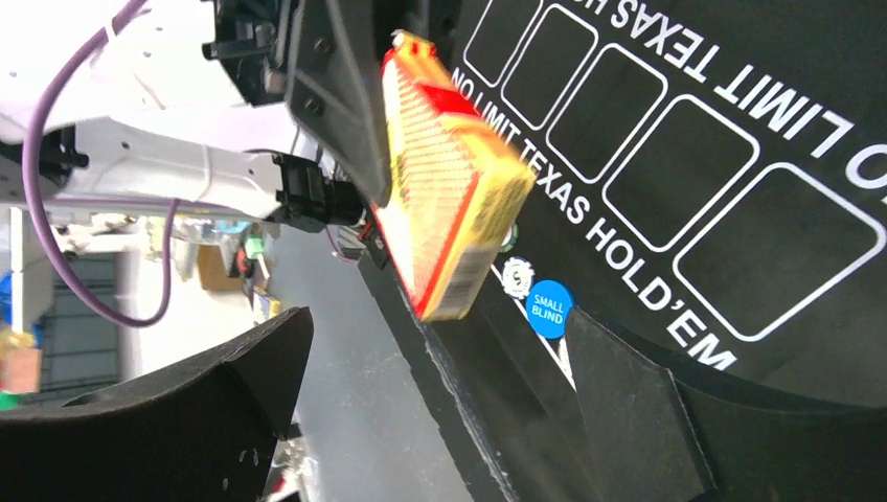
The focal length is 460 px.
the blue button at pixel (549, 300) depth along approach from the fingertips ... 13.9 cm
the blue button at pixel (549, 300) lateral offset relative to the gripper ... 9.5 cm right
